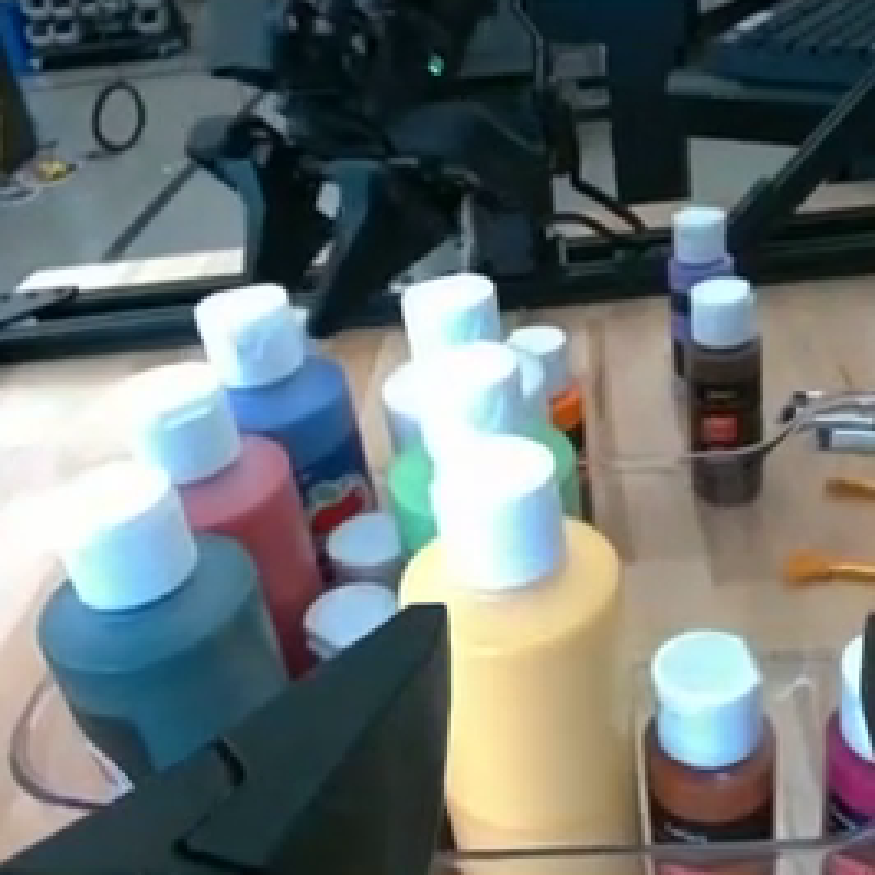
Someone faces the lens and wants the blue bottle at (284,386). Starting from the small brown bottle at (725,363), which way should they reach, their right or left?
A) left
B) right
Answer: B
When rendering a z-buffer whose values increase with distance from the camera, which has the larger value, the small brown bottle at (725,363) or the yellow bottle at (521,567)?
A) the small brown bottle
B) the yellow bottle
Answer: A
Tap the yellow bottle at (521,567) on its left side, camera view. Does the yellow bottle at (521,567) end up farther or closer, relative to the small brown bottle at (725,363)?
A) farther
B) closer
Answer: B
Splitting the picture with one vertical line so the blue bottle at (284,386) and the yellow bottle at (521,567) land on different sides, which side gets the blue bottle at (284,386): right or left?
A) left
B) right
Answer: A
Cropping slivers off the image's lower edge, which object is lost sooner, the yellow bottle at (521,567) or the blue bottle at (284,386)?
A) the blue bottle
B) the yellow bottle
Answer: B
